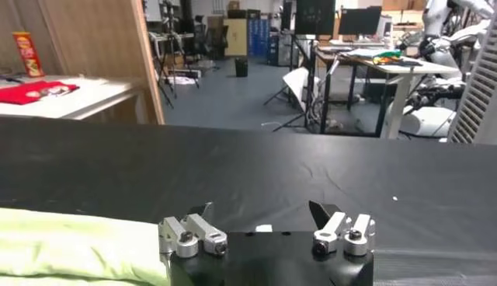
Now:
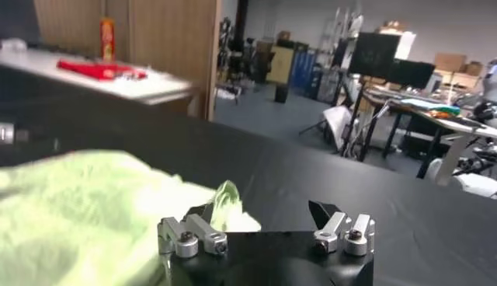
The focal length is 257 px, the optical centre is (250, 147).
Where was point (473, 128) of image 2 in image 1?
[411, 68]
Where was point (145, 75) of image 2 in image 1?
[77, 87]
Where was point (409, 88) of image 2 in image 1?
[361, 36]
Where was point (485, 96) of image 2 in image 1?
[426, 31]
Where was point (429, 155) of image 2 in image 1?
[384, 99]
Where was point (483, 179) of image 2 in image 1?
[436, 110]
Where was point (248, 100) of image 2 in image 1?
[209, 81]
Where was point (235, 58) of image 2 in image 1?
[188, 40]
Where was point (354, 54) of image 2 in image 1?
[297, 15]
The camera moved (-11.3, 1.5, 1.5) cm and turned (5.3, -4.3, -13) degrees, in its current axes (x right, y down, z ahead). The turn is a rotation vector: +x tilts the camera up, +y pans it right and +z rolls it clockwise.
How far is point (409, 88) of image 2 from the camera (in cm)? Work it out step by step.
In image 1: (361, 36)
Lens distortion: small
With the camera's turn undone = (361, 36) rotated by (-5.3, 4.3, 13) degrees = (401, 89)
Disparity in x = 401 - 409 = -8 px, too small to triangulate
Estimated depth: about 347.0 cm
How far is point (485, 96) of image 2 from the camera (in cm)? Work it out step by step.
In image 1: (426, 31)
Lens distortion: small
With the camera's turn undone = (426, 31) rotated by (-5.3, 4.3, 13) degrees = (470, 98)
Disparity in x = 470 - 485 = -15 px
Pixels from centre = 470 - 250 = 220 px
Depth = (focal length * move right - pixels from centre * move ahead) / disparity = (257 * (-11.3) - 220 * 1.5) / (-15) = (-2904.1 - 330) / (-15) = -3234.1 / (-15) = 215.6 cm
